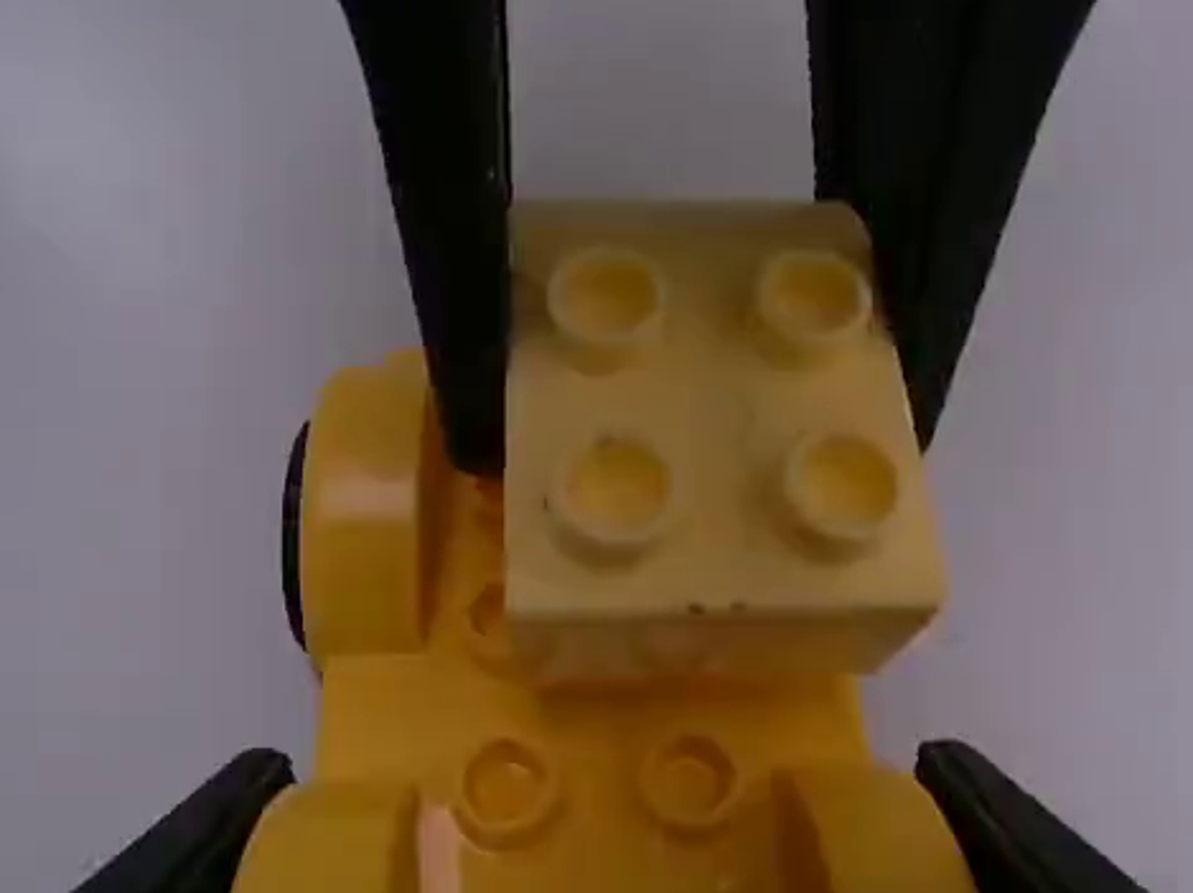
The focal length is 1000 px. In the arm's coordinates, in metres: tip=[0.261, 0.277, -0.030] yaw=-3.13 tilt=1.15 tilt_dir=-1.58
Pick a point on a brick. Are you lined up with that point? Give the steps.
Brick: at (723, 428)
Where the gripper would land if lowered straight down: (618, 805)
Error right in the picture ≈ 0.007 m
Error up in the picture ≈ 0.016 m
Picture right, in the arm's axes = (cos(yaw), sin(yaw)) = (cos(-3.13), sin(-3.13)) = (-1.000, -0.012)
Picture up, in the arm's axes = (-sin(yaw), cos(yaw)) = (0.012, -1.000)
Move = error right × picture right + error up × picture up = 0.007 × (-1.000, -0.012) + 0.016 × (0.012, -1.000) = (-0.007, -0.016) m
Target = tip + move = (0.261, 0.277) + (-0.007, -0.016) = (0.254, 0.261) m
Length of the move = √((-0.007)² + (-0.016)²) = 0.017 m
Lined up (within 0.02 m)? 0.017 < 0.02, so yes
